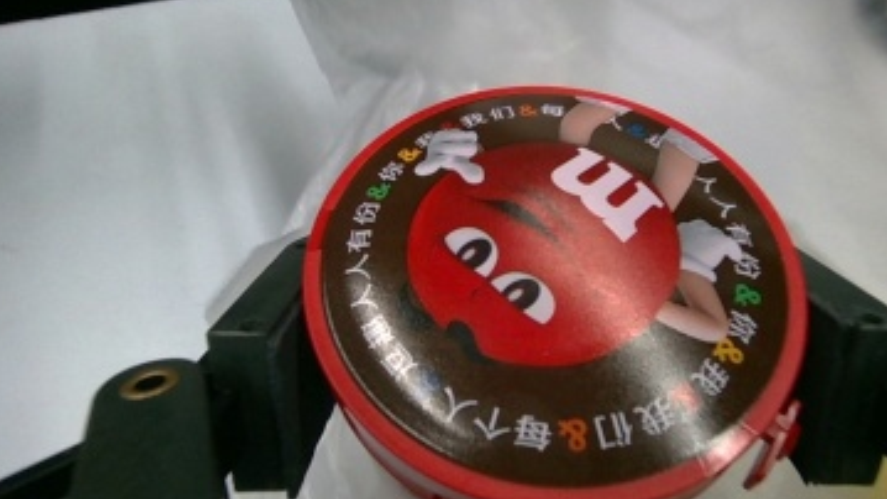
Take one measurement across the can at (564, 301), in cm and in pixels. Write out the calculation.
Real size ≈ 6.6 cm
Edge pixels: (305, 301), (804, 301)
Apparent size = 804 - 305 = 499 px
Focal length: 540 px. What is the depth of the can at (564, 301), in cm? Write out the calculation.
Depth = focal length * real size / apparent size = 540 * 6.6 / 499 = 7.1 cm
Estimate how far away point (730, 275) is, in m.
0.072
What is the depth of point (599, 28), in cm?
25.5
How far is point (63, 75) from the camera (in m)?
0.227
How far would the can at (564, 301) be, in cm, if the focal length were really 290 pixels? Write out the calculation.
Depth = focal length * real size / apparent size = 290 * 6.6 / 499 = 3.8 cm
